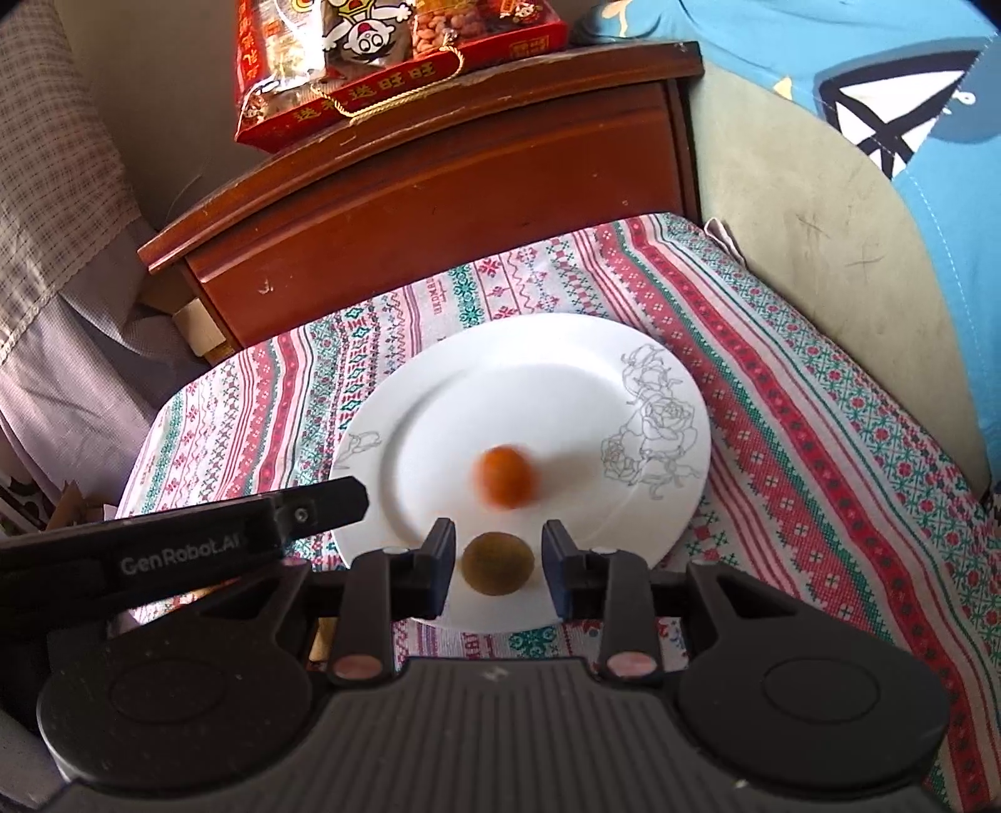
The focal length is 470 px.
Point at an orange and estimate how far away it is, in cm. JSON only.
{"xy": [505, 476], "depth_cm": 21.3}
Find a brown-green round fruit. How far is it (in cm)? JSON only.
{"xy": [497, 563], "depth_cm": 14.2}
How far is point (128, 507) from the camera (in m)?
0.326
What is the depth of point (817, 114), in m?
0.160
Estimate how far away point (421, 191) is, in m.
0.326
